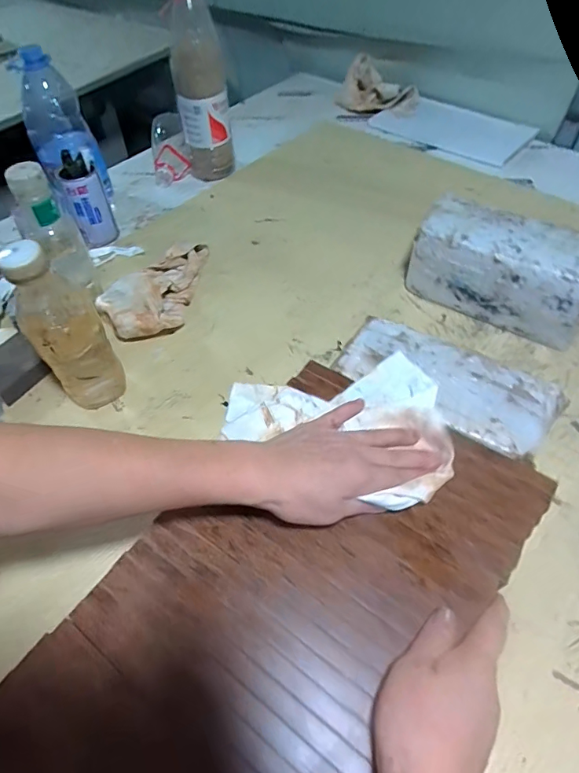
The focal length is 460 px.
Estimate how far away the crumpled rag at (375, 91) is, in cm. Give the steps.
Edge pixels: (352, 61), (414, 104)
True size: about 15.7 cm
Size in the image = sqrt((414 - 352)^2 + (104 - 61)^2) = 75 px
Distance = focal length * true size / size in the image = 460 * 15.7 / 75 = 96.3 cm
